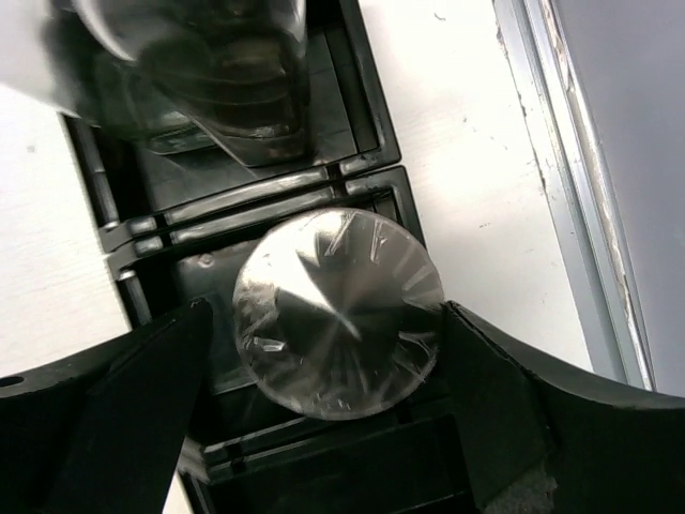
The distance separating the black tray at x=143, y=193 from the fingertips is 18.6 cm.
